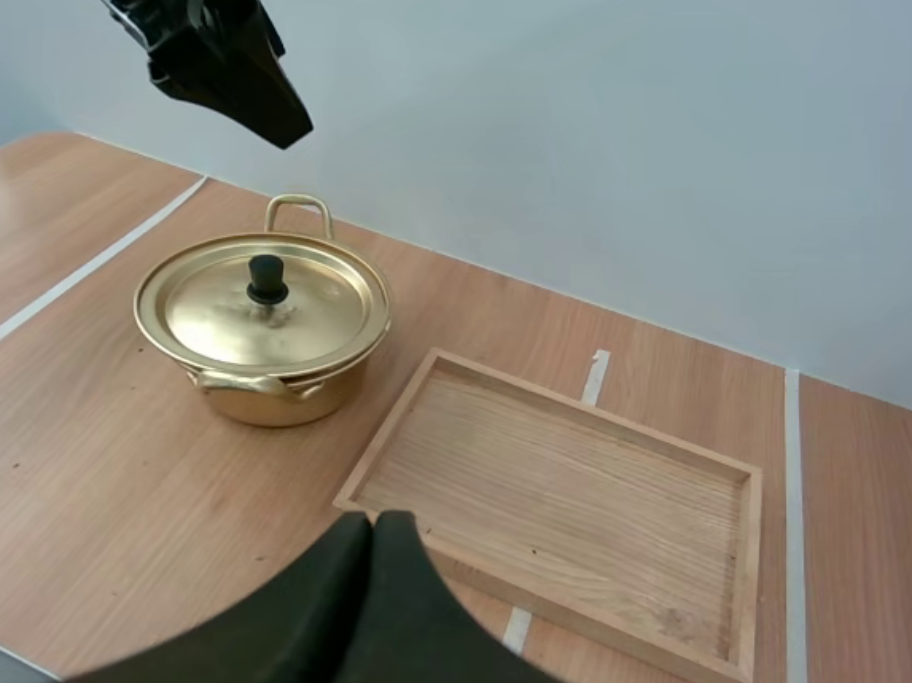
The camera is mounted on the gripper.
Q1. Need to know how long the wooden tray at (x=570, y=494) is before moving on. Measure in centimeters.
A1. 26.0

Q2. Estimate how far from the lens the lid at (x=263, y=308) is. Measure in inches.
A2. 16.5

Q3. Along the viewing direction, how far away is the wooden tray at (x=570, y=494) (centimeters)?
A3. 42.5

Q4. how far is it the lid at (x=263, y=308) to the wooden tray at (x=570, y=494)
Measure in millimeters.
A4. 246

